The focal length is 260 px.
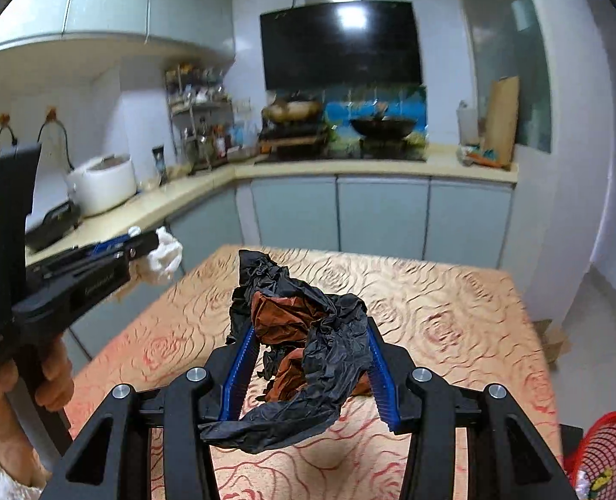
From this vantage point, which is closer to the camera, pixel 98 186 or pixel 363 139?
pixel 98 186

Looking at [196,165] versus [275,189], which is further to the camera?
[196,165]

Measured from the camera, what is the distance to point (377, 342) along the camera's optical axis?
94 mm

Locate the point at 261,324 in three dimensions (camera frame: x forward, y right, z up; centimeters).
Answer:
(10.4, -1.9, -3.1)

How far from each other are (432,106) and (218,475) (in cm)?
164.3

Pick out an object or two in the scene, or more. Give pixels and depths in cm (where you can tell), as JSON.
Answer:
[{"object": "red basket", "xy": [611, 455]}, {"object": "spice rack", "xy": [196, 104], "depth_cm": 108.9}]

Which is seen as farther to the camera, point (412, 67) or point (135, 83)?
point (412, 67)

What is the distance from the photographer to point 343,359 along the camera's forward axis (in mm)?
91

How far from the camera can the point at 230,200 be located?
1077 millimetres

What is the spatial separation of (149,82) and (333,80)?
94.4 centimetres

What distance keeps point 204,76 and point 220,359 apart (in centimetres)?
155.4

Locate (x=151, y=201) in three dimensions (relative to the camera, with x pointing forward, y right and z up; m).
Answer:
(0.767, -0.529, 0.170)

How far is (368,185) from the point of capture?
0.969 metres

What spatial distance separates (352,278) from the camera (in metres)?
0.460

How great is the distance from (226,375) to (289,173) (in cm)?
101.7

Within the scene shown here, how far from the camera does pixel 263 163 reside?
44.04 inches

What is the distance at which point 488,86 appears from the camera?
896mm

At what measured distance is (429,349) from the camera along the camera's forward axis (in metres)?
0.294
